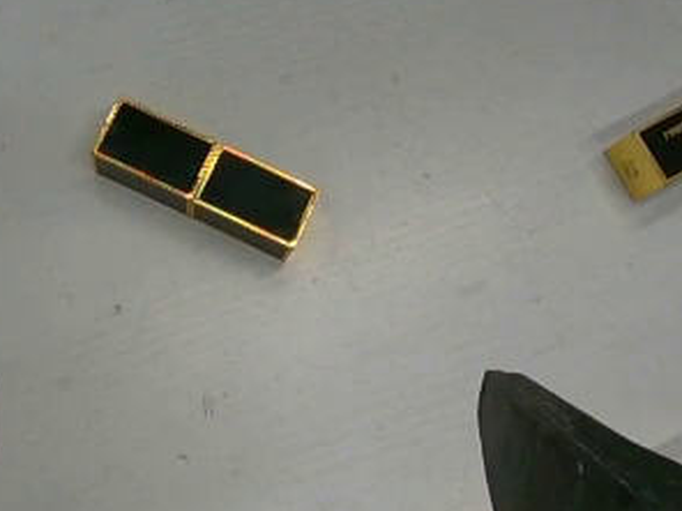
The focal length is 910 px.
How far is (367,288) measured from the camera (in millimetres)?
323

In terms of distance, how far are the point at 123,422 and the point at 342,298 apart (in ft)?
0.285

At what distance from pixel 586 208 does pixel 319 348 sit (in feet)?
0.375

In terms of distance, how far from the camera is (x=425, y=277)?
0.328 metres

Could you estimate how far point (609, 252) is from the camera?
0.343m

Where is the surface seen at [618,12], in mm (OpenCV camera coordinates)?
(107, -94, 366)

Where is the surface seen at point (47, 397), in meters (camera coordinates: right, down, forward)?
(-0.098, 0.047, 0.294)

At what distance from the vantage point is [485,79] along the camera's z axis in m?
0.349

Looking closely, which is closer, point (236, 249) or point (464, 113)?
point (236, 249)

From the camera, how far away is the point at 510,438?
0.134 metres

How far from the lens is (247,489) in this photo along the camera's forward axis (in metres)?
0.300

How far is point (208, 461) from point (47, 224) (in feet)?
0.323

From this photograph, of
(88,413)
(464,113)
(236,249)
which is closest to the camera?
(88,413)

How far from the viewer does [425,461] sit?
314mm

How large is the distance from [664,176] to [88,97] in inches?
8.09

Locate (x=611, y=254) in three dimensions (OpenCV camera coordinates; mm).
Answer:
(99, 0, 343)

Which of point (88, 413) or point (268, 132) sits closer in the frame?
point (88, 413)

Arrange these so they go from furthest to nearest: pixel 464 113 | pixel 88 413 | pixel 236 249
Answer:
pixel 464 113 > pixel 236 249 > pixel 88 413

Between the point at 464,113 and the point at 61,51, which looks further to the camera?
the point at 464,113

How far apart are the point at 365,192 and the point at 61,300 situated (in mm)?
114

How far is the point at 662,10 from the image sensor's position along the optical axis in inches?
14.55

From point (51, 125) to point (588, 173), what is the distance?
198mm

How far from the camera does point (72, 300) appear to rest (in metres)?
0.302
